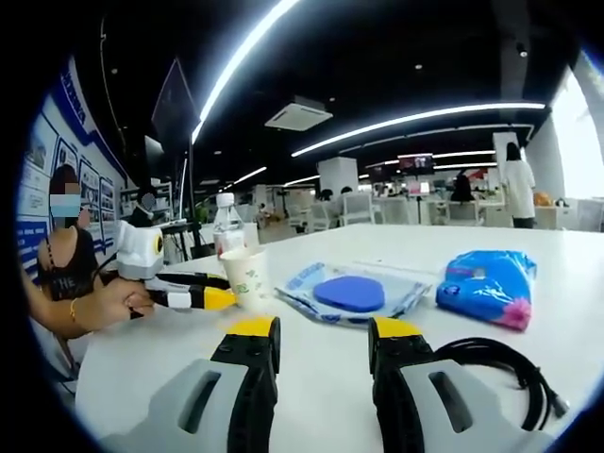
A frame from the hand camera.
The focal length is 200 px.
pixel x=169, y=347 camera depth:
15.9 cm
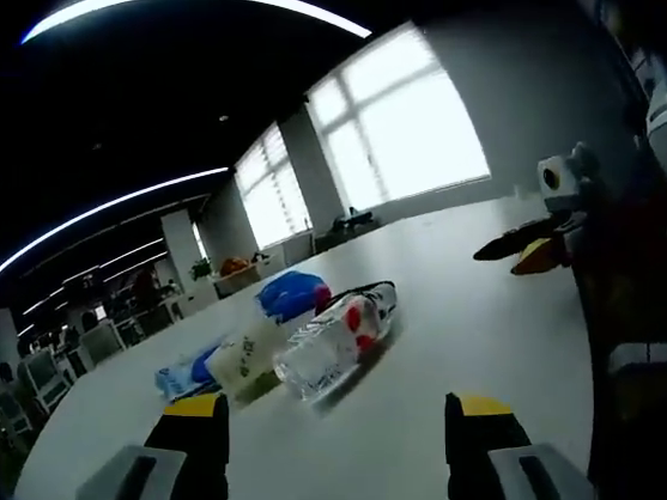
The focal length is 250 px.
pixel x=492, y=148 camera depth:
168.4 cm
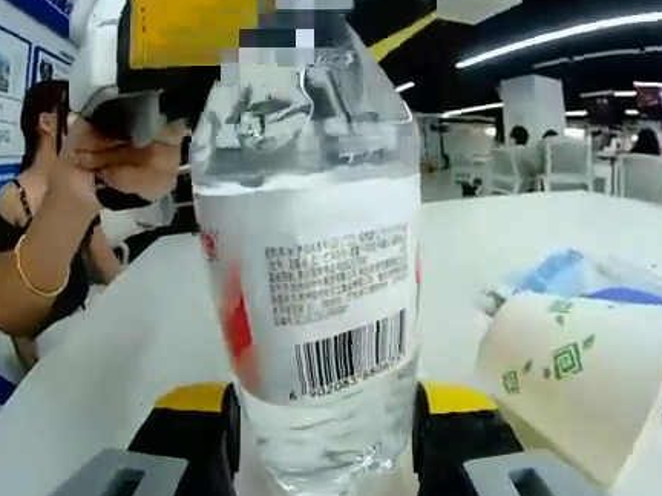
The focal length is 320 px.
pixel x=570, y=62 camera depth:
323.7 cm
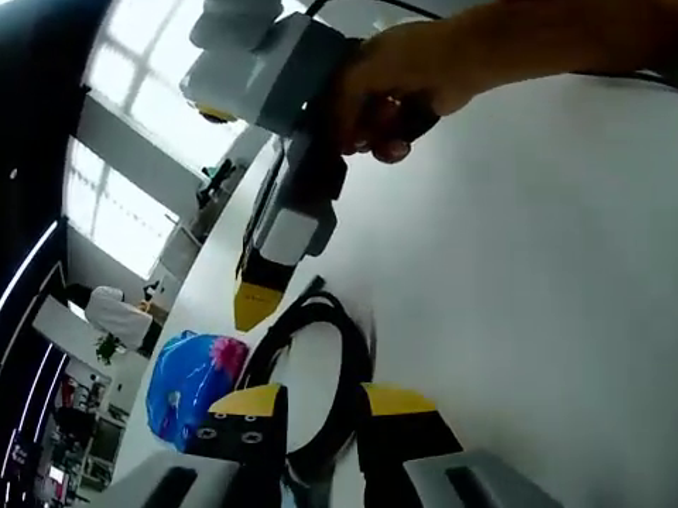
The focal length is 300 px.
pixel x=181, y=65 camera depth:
173.4 cm
